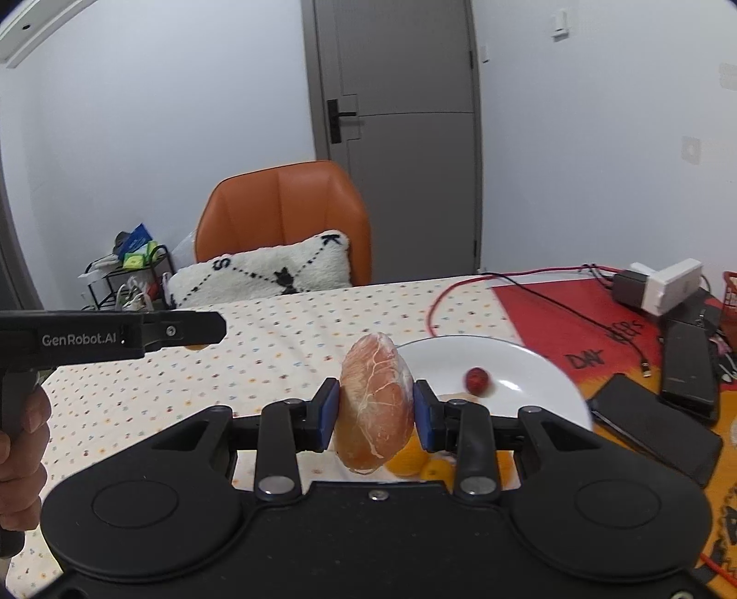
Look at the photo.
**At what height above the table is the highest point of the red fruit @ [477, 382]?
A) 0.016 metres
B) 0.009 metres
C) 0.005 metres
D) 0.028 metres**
D

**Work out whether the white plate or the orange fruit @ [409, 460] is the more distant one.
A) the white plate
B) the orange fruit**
A

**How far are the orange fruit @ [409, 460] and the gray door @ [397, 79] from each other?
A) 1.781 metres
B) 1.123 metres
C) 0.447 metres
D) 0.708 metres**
A

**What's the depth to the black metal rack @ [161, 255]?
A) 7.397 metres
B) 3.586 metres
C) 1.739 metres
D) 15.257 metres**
C

